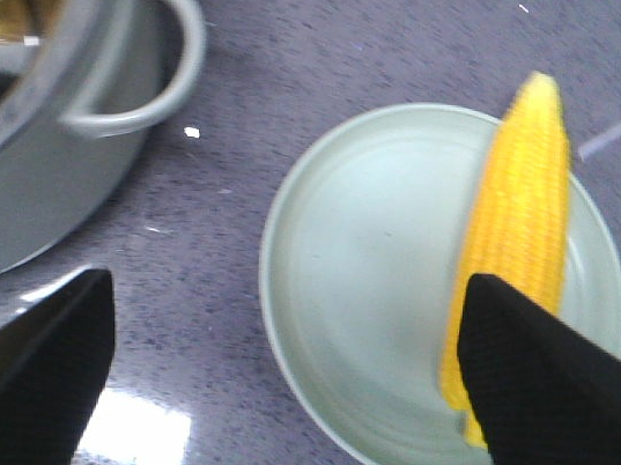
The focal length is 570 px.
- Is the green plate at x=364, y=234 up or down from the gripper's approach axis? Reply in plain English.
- For pointing at the green plate at x=364, y=234, the required vertical shift in the gripper frame is down.
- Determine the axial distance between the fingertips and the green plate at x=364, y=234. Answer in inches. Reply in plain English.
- The along-axis distance from the fingertips to the green plate at x=364, y=234 works out to 7.5 inches.
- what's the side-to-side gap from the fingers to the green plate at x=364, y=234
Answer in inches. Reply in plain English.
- With respect to the gripper tips, the lateral displacement of the green plate at x=364, y=234 is 1.7 inches right.
